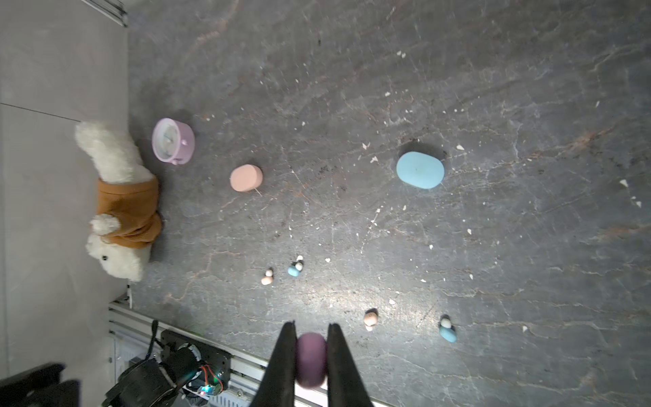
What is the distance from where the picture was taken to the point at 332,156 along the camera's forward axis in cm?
37.3

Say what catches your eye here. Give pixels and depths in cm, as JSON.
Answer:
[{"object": "lilac earbud", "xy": [309, 358], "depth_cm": 8.2}]

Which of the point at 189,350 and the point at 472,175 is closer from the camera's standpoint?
the point at 472,175

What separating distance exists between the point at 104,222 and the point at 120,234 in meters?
0.062

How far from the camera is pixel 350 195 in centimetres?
36.3

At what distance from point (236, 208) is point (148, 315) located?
14.74 inches

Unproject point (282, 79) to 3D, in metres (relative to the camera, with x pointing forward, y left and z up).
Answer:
(0.401, 0.050, 0.206)

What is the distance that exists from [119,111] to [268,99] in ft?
1.565

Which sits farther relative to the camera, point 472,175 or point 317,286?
point 317,286

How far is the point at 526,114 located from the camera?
279 millimetres

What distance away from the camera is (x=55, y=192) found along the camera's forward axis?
20.29 inches

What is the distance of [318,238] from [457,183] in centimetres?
21.9

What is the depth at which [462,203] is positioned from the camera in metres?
0.307

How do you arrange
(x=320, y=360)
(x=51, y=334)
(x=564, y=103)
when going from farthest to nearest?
(x=51, y=334) > (x=564, y=103) > (x=320, y=360)

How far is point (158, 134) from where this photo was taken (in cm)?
48.5

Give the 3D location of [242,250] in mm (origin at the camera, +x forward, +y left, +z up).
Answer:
(447, 135, -84)

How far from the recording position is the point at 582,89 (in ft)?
0.853

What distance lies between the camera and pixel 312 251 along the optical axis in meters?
0.391
